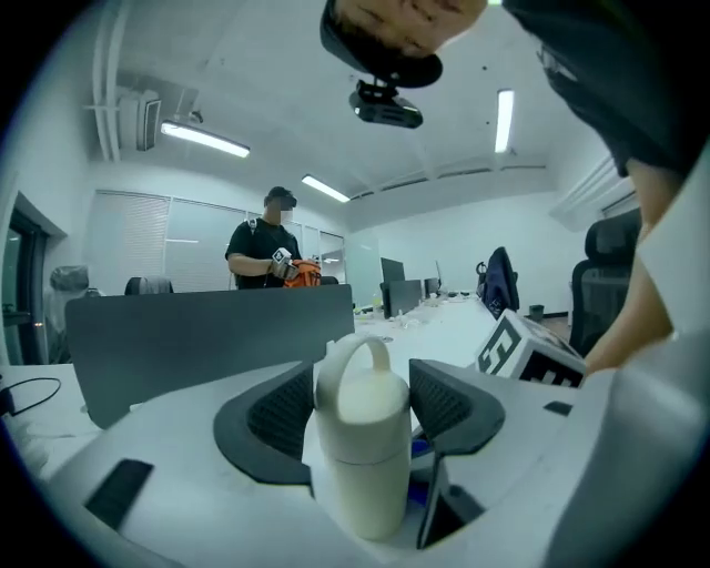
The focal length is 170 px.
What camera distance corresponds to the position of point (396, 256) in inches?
146.88

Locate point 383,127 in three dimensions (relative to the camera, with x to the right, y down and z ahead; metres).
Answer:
(0.402, -2.444, 2.056)

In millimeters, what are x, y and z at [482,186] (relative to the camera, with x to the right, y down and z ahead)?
(2577, -1983, 2725)

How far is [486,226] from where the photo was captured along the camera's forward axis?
8.972ft

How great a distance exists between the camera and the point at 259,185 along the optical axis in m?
2.374

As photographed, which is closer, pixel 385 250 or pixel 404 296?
pixel 404 296

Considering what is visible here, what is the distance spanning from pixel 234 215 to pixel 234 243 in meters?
1.780

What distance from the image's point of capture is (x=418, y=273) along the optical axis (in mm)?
3466

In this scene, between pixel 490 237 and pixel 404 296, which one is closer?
pixel 404 296

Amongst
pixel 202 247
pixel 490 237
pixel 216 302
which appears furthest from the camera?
pixel 490 237

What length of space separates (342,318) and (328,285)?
141 mm

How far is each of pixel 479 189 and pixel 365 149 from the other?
244.5 cm

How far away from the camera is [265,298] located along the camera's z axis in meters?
0.377

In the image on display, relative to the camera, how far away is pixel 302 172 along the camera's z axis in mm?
3081

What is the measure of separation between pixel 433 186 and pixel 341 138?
2230 mm

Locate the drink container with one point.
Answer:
(357, 467)

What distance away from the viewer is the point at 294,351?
1.452 ft

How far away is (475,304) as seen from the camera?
1.189 m
